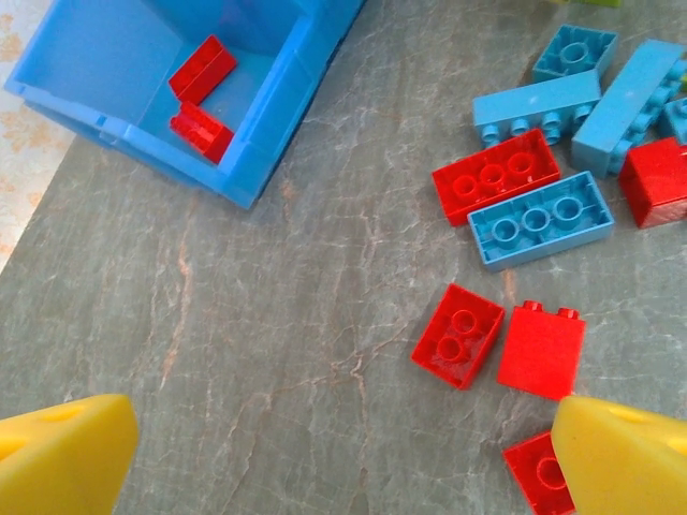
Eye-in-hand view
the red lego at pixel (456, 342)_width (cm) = 3
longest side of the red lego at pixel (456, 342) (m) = 0.05
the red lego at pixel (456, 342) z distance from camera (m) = 0.23
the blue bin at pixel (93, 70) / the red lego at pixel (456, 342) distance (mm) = 408
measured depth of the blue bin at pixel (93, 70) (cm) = 40
